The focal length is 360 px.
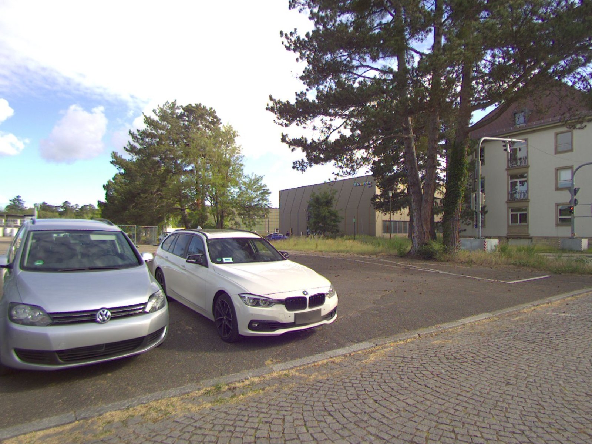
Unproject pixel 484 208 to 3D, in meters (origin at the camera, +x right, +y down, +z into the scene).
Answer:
(21.91, -1.46, 43.29)

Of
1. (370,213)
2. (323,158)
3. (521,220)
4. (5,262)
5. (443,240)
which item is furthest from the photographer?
(370,213)

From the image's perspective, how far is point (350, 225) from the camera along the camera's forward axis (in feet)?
200

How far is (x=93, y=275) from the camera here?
13.3 ft

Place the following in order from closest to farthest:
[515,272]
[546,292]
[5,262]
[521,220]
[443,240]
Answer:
[5,262]
[546,292]
[515,272]
[443,240]
[521,220]

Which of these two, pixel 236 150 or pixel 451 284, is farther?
pixel 236 150

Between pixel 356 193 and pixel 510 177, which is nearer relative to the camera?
pixel 510 177

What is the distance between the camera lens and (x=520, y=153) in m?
44.4

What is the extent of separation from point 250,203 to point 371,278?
35.9 m

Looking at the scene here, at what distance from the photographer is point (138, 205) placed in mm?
42543

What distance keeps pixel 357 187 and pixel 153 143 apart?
32.0m

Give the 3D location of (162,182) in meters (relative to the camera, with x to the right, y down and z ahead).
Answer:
(-17.53, -5.00, 47.03)

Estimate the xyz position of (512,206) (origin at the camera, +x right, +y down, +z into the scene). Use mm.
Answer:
(24882, -1706, 43050)

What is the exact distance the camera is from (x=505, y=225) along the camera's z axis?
41.5 m

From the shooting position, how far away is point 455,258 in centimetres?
1604

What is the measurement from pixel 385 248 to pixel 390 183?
2477 cm

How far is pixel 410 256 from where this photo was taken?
1690cm

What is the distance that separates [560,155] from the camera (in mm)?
37407

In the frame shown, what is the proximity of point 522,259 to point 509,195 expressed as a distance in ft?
102

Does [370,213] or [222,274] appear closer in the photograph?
[222,274]

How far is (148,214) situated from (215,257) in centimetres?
4139

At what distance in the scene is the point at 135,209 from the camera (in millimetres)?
42105

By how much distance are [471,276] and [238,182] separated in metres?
35.6
